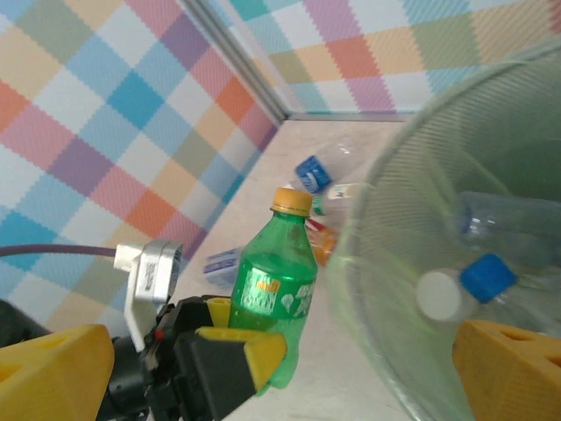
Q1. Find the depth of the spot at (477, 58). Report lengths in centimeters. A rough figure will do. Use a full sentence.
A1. From the lens, the spot at (477, 58) is about 51 centimeters away.

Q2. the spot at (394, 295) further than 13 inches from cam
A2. No

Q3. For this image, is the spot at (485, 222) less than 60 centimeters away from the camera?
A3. Yes

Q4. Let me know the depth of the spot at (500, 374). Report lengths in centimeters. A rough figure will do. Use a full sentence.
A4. The spot at (500, 374) appears at a camera distance of 8 centimeters.

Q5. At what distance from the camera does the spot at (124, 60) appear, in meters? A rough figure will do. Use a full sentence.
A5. The spot at (124, 60) is at a depth of 0.68 meters.

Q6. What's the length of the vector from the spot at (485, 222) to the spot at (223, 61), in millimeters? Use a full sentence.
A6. The distance separating the spot at (485, 222) and the spot at (223, 61) is roughly 727 millimeters.

